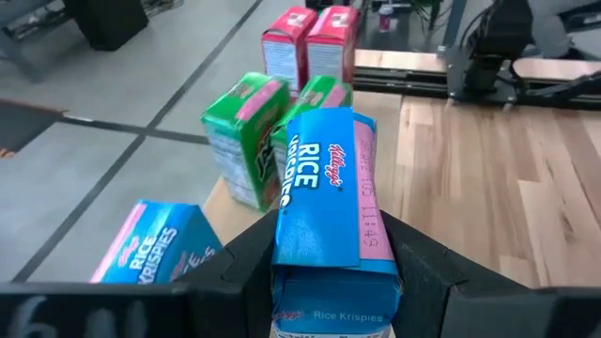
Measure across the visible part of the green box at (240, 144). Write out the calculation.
Actual span ≈ 12.7 cm
Edge pixels: (235, 198), (249, 72)
Span in pixels = sqrt((249 - 235)^2 + (198 - 72)^2) = 127 px
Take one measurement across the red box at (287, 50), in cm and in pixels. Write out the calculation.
Actual span ≈ 4.7 cm
Edge pixels: (262, 46), (305, 53)
Span in pixels = sqrt((305 - 262)^2 + (53 - 46)^2) = 44 px
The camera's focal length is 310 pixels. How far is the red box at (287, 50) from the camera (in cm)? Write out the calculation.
Depth = focal length * actual span / span in pixels = 310 * 4.7 / 44 = 33.1 cm
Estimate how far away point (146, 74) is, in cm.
257.4
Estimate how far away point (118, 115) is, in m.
2.21
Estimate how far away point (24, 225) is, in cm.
160.2
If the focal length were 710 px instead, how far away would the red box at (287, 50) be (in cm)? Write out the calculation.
Depth = focal length * actual span / span in pixels = 710 * 4.7 / 44 = 75.8 cm
